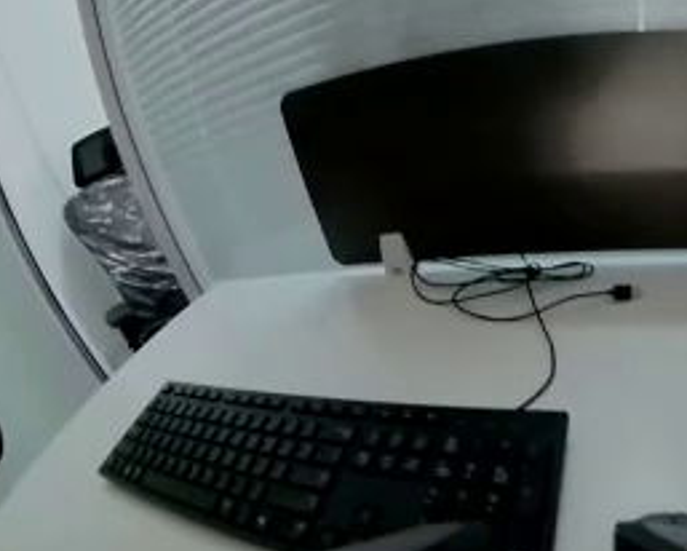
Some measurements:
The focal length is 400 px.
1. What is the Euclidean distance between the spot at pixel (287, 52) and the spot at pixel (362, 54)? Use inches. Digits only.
4.5
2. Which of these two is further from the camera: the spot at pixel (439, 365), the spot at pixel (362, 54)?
spot at pixel (362, 54)
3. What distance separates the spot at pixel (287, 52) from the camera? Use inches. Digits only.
21.7
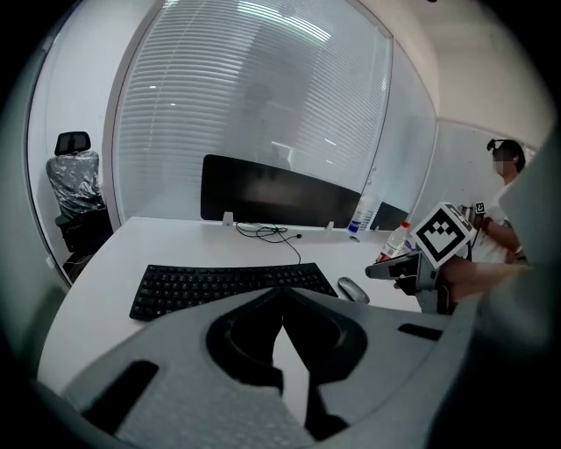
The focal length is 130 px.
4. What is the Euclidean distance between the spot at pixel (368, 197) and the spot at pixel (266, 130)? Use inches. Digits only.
27.8
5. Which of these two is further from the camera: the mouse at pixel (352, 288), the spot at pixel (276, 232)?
spot at pixel (276, 232)
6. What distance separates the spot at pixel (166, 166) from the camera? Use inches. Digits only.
14.2
